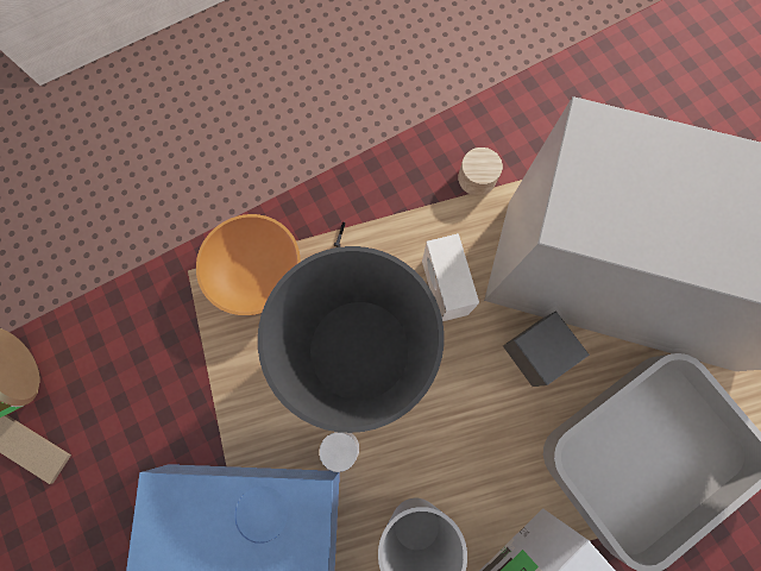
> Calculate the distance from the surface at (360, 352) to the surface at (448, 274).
0.122 m
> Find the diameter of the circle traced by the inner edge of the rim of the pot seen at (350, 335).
0.138 m
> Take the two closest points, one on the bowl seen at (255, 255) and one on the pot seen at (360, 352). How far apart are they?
0.027 m
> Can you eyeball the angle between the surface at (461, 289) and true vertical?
90°
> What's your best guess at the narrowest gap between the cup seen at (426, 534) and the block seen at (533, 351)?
0.144 m
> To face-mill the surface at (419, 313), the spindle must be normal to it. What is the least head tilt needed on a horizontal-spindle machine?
10°
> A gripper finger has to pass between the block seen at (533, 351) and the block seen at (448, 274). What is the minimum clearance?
0.046 m
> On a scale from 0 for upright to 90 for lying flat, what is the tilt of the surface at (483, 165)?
90°
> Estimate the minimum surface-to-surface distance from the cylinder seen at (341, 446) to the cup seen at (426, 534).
0.054 m
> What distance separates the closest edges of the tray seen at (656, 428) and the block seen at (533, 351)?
0.043 m
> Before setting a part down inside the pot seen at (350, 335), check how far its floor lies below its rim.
0.115 m
